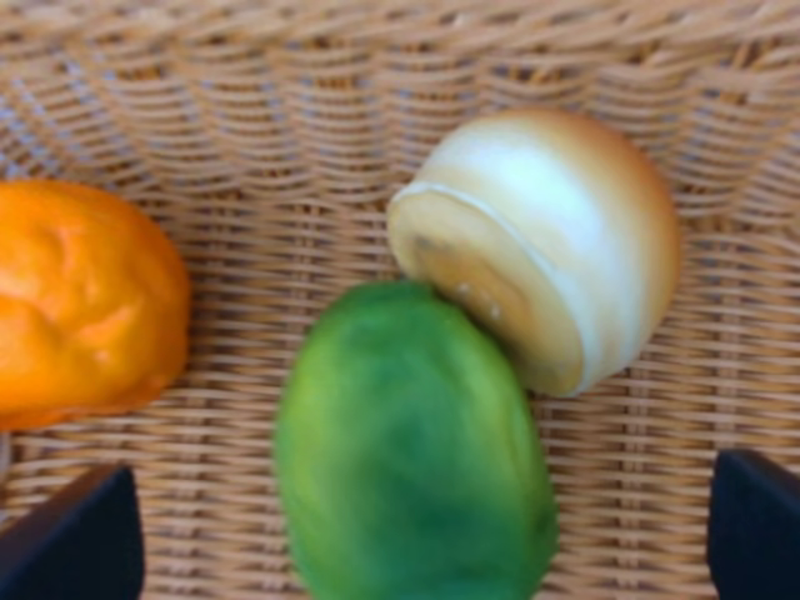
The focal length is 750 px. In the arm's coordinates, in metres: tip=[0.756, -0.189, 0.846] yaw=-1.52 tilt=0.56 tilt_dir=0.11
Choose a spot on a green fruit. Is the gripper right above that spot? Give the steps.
Green fruit: at (413, 463)
Spot straight below the gripper: (428, 482)
Error right in the picture ~ -0.003 m
Error up in the picture ~ 0.004 m
Picture right, in the arm's axes = (cos(yaw), sin(yaw)) = (cos(-1.52), sin(-1.52)) = (0.051, -0.999)
Picture up, in the arm's axes = (-sin(yaw), cos(yaw)) = (0.999, 0.051)
Move = error right * picture right + error up * picture up = -0.003 * (0.051, -0.999) + 0.004 * (0.999, 0.051) = (0.004, 0.003) m
Goal = tip + move = (0.756, -0.189) + (0.004, 0.003) = (0.760, -0.186) m
Length of the move = sqrt(0.004**2 + 0.003**2) = 0.005 m
Lined up (within 0.02 m)? 0.005 < 0.02, so yes
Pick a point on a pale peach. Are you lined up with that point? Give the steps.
Pale peach: at (550, 239)
Spot straight below the gripper: (428, 482)
Error right in the picture ~ 0.027 m
Error up in the picture ~ 0.051 m
Picture right, in the arm's axes = (cos(yaw), sin(yaw)) = (cos(-1.52), sin(-1.52)) = (0.051, -0.999)
Picture up, in the arm's axes = (-sin(yaw), cos(yaw)) = (0.999, 0.051)
Move = error right * picture right + error up * picture up = 0.027 * (0.051, -0.999) + 0.051 * (0.999, 0.051) = (0.052, -0.024) m
Goal = tip + move = (0.756, -0.189) + (0.052, -0.024) = (0.808, -0.213) m
Length of the move = sqrt(0.052**2 + (-0.024)**2) = 0.057 m
Lined up (within 0.02 m)? 0.057 >= 0.02, so no
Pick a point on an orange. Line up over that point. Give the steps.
Orange: at (81, 300)
Spot straight below the gripper: (428, 482)
Error right in the picture ~ -0.074 m
Error up in the picture ~ 0.039 m
Picture right, in the arm's axes = (cos(yaw), sin(yaw)) = (cos(-1.52), sin(-1.52)) = (0.051, -0.999)
Picture up, in the arm's axes = (-sin(yaw), cos(yaw)) = (0.999, 0.051)
Move = error right * picture right + error up * picture up = -0.074 * (0.051, -0.999) + 0.039 * (0.999, 0.051) = (0.035, 0.076) m
Goal = tip + move = (0.756, -0.189) + (0.035, 0.076) = (0.791, -0.113) m
Length of the move = sqrt(0.035**2 + 0.076**2) = 0.084 m
Lined up before the move (within 0.02 m)? 0.084 >= 0.02, so no
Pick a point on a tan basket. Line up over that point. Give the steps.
Tan basket: at (250, 74)
Spot straight below the gripper: (428, 482)
Error right in the picture ~ -0.043 m
Error up in the picture ~ 0.099 m
Picture right, in the arm's axes = (cos(yaw), sin(yaw)) = (cos(-1.52), sin(-1.52)) = (0.051, -0.999)
Picture up, in the arm's axes = (-sin(yaw), cos(yaw)) = (0.999, 0.051)
Move = error right * picture right + error up * picture up = -0.043 * (0.051, -0.999) + 0.099 * (0.999, 0.051) = (0.097, 0.048) m
Goal = tip + move = (0.756, -0.189) + (0.097, 0.048) = (0.853, -0.141) m
Length of the move = sqrt(0.097**2 + 0.048**2) = 0.108 m
Lined up before the move (within 0.02 m)? 0.108 >= 0.02, so no
